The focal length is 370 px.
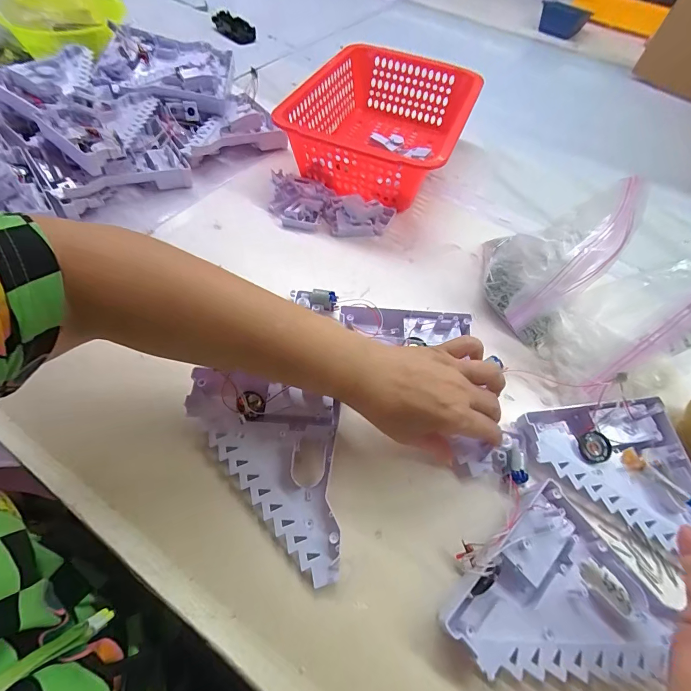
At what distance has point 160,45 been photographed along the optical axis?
1.947 ft

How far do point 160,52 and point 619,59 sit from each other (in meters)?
1.05

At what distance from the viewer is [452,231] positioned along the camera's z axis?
49.2cm

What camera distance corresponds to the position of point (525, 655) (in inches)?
9.52

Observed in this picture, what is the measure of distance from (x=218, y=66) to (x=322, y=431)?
25.12 inches

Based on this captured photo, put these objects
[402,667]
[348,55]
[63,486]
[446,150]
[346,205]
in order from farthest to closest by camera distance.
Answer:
[348,55]
[346,205]
[446,150]
[63,486]
[402,667]

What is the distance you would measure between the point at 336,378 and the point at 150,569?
0.19 m

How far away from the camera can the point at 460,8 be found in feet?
3.80

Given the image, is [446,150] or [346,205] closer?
[446,150]

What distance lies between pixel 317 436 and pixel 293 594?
0.378ft

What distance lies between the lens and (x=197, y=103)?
543 mm

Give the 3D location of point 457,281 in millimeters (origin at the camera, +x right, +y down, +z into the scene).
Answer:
(135, -77, 442)

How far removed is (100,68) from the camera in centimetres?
55.3

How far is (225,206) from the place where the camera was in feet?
1.62

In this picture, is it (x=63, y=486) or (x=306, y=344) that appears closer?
(x=306, y=344)

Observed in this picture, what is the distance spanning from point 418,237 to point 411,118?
0.969ft

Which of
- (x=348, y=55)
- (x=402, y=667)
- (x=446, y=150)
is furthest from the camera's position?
(x=348, y=55)

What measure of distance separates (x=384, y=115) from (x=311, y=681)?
2.441 ft

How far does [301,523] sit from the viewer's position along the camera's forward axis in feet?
0.92

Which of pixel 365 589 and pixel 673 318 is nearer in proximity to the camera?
pixel 365 589

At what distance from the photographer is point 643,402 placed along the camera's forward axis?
343mm

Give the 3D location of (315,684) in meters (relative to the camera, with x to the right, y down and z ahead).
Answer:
(-0.019, 0.221, 0.239)

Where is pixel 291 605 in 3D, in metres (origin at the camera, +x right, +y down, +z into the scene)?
(-0.038, 0.185, 0.260)
